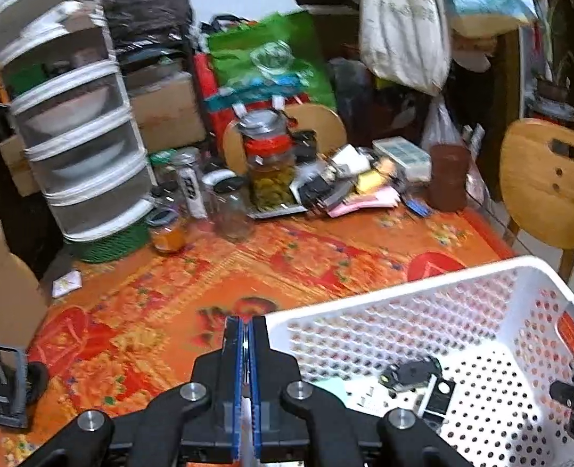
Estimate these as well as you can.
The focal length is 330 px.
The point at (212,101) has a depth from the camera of 101.6cm.
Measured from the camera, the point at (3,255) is 39.3cm away.
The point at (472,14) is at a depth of 54.5cm.
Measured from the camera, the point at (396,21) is 65.9cm away.
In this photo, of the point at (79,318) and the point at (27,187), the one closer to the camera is the point at (79,318).
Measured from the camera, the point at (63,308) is 49.7cm away.
